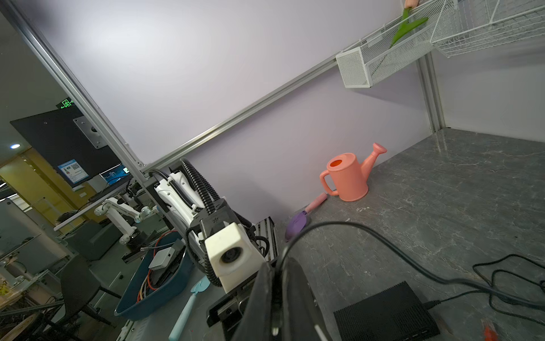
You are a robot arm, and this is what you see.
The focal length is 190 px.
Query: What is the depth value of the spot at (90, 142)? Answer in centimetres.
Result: 68.9 centimetres.
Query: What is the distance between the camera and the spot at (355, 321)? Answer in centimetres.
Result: 32.7 centimetres.
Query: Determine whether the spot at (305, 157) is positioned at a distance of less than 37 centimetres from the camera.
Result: No.
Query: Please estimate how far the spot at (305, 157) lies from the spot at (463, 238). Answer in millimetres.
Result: 457 millimetres.
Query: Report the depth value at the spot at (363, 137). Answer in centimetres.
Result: 71.9 centimetres.
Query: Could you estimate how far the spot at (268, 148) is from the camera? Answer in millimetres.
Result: 692 millimetres.
